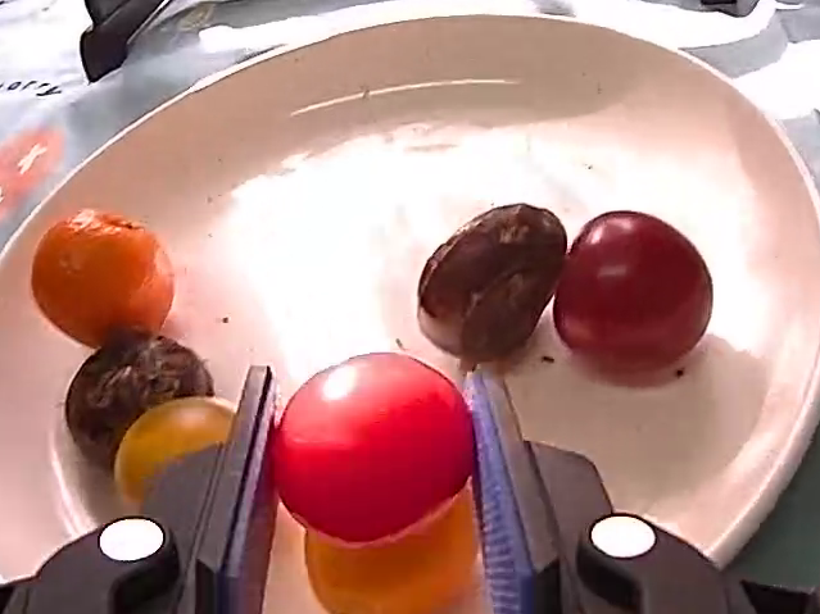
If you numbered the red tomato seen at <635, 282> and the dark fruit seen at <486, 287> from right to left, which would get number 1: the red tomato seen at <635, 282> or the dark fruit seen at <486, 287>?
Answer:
The red tomato
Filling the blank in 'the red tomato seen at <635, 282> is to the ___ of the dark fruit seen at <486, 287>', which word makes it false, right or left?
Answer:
Left
